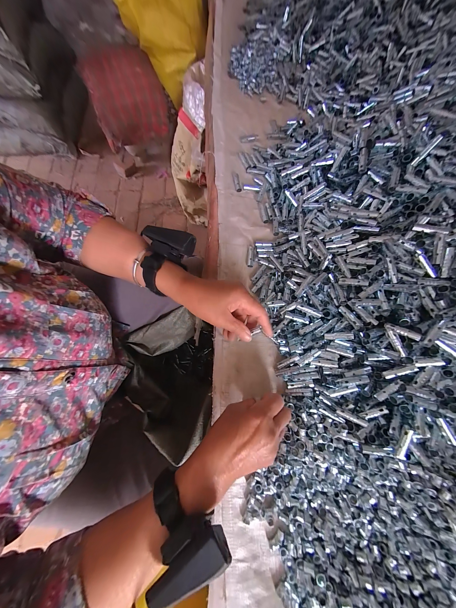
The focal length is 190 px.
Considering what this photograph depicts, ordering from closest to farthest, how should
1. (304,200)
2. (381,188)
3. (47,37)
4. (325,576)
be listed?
(325,576), (381,188), (304,200), (47,37)

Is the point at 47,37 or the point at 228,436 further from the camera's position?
the point at 47,37

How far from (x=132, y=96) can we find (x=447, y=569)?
4.135ft

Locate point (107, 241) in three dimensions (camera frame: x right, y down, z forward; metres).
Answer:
(-0.166, -0.085, 0.267)

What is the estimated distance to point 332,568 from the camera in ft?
0.81

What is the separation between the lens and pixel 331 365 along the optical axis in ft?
0.98

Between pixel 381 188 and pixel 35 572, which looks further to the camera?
pixel 381 188

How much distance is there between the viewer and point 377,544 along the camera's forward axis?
10.22 inches

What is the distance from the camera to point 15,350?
0.18 metres

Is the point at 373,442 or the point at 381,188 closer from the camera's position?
the point at 373,442

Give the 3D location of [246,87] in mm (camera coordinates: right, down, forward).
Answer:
(42, -500, 448)

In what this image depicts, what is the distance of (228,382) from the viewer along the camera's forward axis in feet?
1.03

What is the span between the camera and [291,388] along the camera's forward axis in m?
0.31

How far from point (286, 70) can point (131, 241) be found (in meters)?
0.58

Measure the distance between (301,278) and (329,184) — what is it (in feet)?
0.68

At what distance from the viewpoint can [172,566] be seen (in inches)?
6.81

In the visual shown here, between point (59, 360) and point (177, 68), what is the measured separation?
99.3 centimetres

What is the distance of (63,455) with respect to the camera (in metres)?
0.21

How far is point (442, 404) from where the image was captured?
0.852ft

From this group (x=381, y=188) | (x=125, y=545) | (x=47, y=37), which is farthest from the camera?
(x=47, y=37)

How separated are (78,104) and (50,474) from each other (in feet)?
4.38

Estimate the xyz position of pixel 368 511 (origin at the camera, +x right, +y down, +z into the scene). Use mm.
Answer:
(191, 282, 264)

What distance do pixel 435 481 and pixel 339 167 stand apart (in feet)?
1.59
